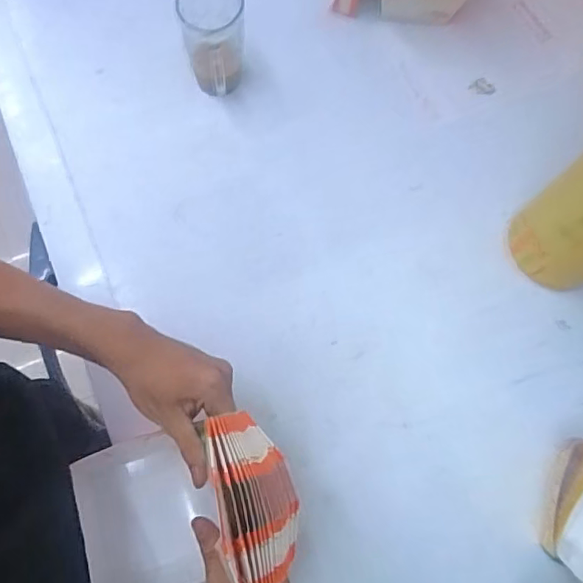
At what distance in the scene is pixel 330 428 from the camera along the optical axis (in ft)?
1.841

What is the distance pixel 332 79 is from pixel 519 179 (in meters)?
0.270

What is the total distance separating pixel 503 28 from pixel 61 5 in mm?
624

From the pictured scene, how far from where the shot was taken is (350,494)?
0.545 meters

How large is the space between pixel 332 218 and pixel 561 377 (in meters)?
0.301

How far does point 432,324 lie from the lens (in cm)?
60.8

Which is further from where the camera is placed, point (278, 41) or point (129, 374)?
point (278, 41)

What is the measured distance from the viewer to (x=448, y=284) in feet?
2.054

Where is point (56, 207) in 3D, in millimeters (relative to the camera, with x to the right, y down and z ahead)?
(-287, -103, 615)

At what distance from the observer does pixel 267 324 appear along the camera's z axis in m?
0.594

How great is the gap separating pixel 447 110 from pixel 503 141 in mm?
83

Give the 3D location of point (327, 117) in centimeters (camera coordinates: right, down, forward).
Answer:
(4.5, -22.4, 67.4)

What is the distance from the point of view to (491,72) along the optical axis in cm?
71.1

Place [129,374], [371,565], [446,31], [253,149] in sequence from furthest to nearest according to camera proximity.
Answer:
1. [446,31]
2. [253,149]
3. [371,565]
4. [129,374]

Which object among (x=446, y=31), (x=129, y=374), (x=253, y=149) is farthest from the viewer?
(x=446, y=31)

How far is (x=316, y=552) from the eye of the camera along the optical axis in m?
0.531

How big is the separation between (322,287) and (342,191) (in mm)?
126

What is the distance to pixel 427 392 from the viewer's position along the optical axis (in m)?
0.583

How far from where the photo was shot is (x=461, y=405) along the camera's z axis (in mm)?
582

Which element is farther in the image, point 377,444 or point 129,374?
point 377,444

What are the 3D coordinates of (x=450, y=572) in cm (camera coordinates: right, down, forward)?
(15.1, 27.0, 53.9)

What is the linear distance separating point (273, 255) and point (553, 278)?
1.003 feet

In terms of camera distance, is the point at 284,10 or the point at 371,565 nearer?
the point at 371,565
